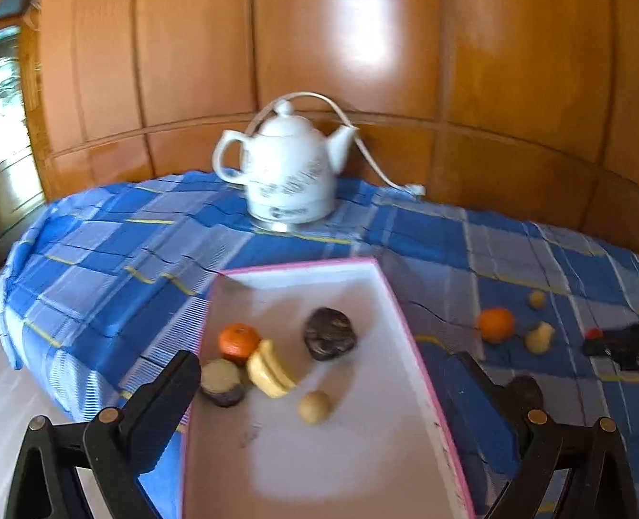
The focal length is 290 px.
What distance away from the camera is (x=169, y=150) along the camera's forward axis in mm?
697

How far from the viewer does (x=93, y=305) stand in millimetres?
304

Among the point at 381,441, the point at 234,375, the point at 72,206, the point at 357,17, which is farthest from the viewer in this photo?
the point at 72,206

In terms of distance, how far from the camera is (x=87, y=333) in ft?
0.881

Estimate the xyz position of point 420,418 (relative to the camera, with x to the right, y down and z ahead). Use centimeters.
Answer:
(8.3, 13.0, 20.4)

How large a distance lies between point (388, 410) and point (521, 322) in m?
0.211

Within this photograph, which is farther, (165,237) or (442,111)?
(442,111)

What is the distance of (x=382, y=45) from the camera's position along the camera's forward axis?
0.430 meters

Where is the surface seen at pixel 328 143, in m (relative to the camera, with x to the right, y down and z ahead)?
(0.014, -0.184, 0.443)

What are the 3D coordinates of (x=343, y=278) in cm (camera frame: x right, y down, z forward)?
(2.8, 2.3, 34.7)

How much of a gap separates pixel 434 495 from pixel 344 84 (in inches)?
24.36

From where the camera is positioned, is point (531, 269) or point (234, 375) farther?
point (531, 269)

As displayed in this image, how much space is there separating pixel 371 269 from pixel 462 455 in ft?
0.737

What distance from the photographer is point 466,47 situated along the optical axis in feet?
1.246

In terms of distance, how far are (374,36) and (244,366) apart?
1.856ft

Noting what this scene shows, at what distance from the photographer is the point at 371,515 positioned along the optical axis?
0.143 m

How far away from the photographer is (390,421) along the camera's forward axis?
20.6cm

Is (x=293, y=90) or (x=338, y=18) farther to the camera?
(x=293, y=90)

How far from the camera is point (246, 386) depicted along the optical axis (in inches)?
9.30

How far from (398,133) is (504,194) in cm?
25.4

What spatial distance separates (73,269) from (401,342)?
1.806 feet

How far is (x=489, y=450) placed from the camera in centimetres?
6.3

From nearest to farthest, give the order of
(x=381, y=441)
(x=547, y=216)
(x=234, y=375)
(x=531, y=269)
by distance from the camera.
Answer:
(x=381, y=441) < (x=234, y=375) < (x=531, y=269) < (x=547, y=216)
